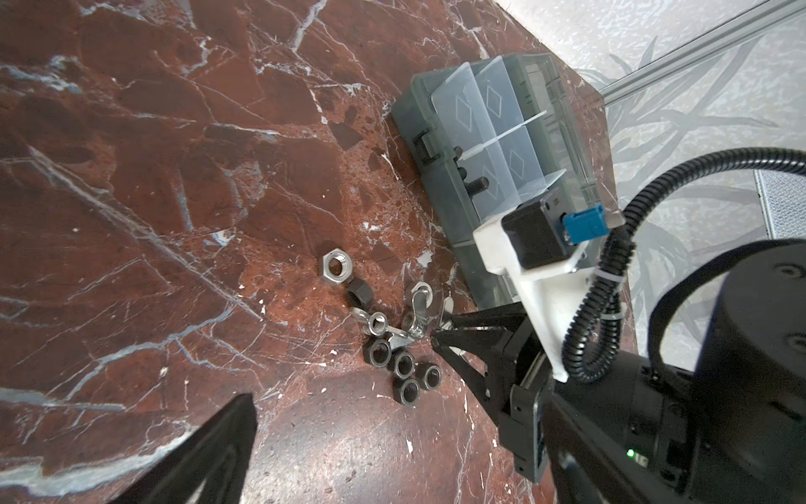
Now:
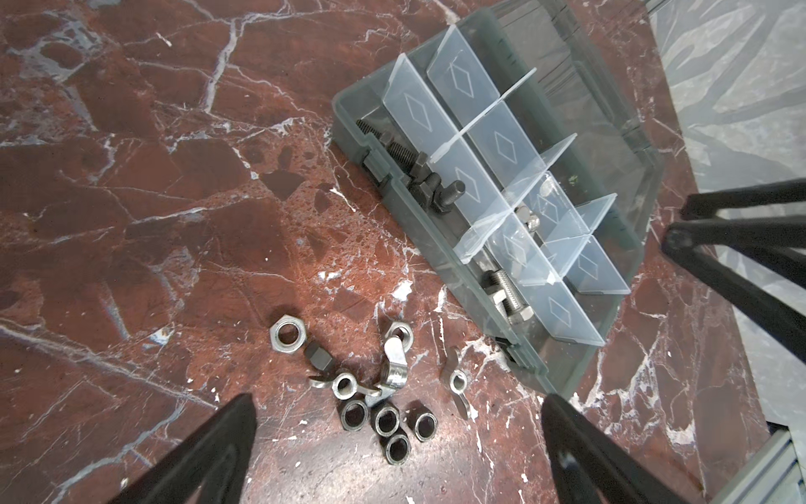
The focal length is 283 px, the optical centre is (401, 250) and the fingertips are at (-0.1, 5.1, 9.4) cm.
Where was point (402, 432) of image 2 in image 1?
[414, 378]
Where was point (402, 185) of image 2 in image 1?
[453, 164]
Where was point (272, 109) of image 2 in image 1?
[346, 70]
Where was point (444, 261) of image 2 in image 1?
[467, 238]
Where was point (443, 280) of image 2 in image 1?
[457, 258]
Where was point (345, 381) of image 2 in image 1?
[377, 321]
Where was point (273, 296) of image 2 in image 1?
[324, 231]
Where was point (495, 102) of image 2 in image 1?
[520, 124]
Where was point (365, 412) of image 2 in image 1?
[388, 353]
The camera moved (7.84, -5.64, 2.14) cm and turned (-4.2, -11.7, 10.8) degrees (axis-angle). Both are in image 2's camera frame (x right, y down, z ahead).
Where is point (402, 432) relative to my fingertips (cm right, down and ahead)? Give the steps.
Same point in image 1: (414, 378)
Lens distortion: small
With the camera's turn undone = (414, 378) rotated by (4.2, 11.7, -10.8) degrees = (494, 348)
Parallax in x = 494 - 402 = 92 px
Pixels from centre = 494 - 401 = 93 px
Depth = (focal length · move right - pixels from centre · move ahead) / parallax = (283 · 7.84 - 93 · 2.14) / 92 = (2218.72 - 199.02) / 92 = 2019.7 / 92 = 22.0 cm
Right of the camera ≈ 0.1 cm
Down from the camera ≈ 13.2 cm
Offset = (right, down, depth) - fingertips = (0.1, 13.2, 22.0) - (-0.1, 5.1, 9.4) = (0.2, 8.1, 12.6) cm
Would the fingertips close on that exact spot? no
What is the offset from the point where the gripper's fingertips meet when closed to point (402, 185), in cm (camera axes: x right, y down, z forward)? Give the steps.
Same point in image 1: (453, 164)
Lens distortion: small
With the camera's turn undone = (453, 164) rotated by (4.2, 11.7, -10.8) degrees = (497, 121)
Parallax in x = 497 - 402 = 95 px
Pixels from centre = 497 - 401 = 96 px
Depth = (focal length · move right - pixels from centre · move ahead) / parallax = (283 · 7.84 - 96 · 2.14) / 95 = (2218.72 - 205.44) / 95 = 2013.28 / 95 = 21.2 cm
Right of the camera ≈ 0.1 cm
Down from the camera ≈ -4.6 cm
Offset = (right, down, depth) - fingertips = (0.1, -4.6, 21.2) - (-0.1, 5.1, 9.4) = (0.2, -9.7, 11.8) cm
Would the fingertips close on that exact spot? no
